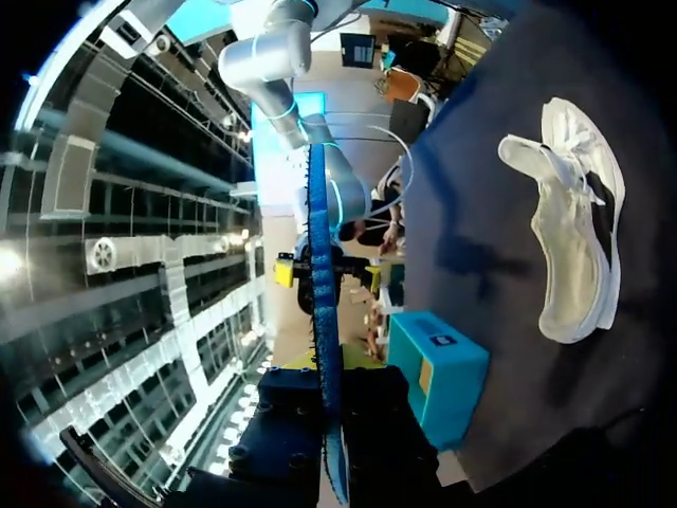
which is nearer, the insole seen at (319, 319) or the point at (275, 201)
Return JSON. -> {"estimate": "insole seen at (319, 319)"}
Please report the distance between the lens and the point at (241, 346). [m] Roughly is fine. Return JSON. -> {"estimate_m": 5.7}
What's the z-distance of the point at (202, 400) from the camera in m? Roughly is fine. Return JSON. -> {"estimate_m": 3.6}
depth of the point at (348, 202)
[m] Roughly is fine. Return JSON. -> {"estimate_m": 0.5}
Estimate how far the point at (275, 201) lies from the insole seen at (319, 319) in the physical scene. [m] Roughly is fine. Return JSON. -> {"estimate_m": 2.1}
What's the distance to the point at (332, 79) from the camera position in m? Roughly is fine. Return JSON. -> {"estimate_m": 1.9}
